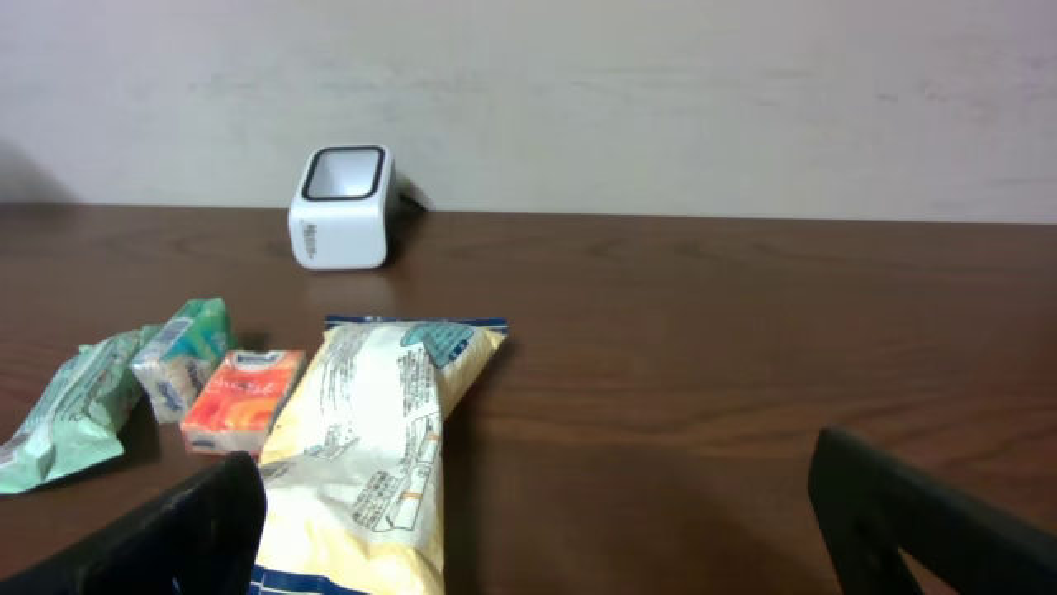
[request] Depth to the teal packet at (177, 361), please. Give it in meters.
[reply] Roughly 0.323 m.
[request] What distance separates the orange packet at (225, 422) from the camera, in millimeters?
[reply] Roughly 302 mm.
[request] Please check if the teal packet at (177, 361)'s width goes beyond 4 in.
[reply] No.
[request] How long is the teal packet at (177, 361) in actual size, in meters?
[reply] Roughly 0.070 m.
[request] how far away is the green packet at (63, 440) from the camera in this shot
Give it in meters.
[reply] Roughly 0.291 m.
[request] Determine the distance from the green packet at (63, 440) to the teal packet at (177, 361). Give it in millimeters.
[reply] Roughly 66 mm.
